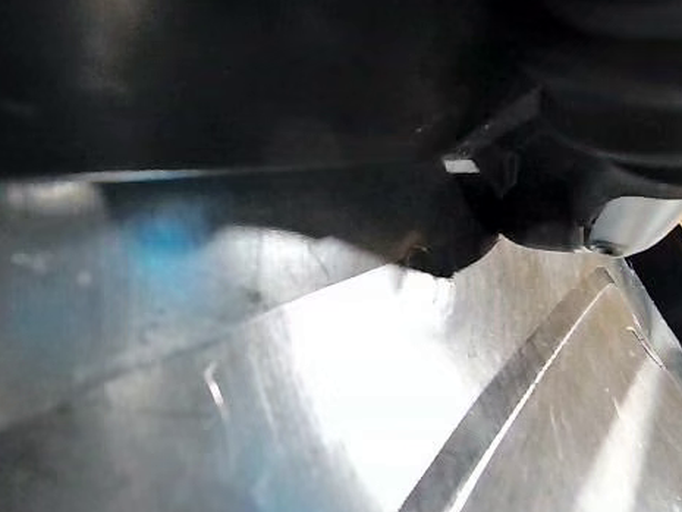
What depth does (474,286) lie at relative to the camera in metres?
0.094

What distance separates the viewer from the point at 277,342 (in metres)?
0.065

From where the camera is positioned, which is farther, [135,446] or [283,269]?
[283,269]

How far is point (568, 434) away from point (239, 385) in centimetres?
7.5

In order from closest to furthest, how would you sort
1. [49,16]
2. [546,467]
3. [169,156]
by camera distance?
[49,16] → [169,156] → [546,467]

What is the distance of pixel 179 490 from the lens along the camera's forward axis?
0.050m

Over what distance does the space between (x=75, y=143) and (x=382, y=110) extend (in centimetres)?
4.4

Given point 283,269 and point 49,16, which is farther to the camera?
point 283,269

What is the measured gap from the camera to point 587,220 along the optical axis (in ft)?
0.231

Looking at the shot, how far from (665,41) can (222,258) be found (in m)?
0.055

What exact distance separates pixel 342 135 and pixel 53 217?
4.2 cm

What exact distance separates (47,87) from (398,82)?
4.5 cm

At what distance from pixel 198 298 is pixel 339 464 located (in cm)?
3.0

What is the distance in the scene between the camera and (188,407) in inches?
2.17

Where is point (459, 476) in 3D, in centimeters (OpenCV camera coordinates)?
(2.0, 3.7, 7.5)

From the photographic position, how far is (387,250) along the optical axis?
82 mm

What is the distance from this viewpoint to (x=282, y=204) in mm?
73

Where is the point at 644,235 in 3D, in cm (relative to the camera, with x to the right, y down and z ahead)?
(4.7, -0.3, 6.7)

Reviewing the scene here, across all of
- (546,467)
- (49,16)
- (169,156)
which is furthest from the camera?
(546,467)

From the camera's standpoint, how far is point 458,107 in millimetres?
67

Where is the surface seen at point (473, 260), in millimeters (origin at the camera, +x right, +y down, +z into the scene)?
(29, 1, 96)

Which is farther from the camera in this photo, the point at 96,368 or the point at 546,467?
the point at 546,467

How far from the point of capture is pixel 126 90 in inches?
2.02
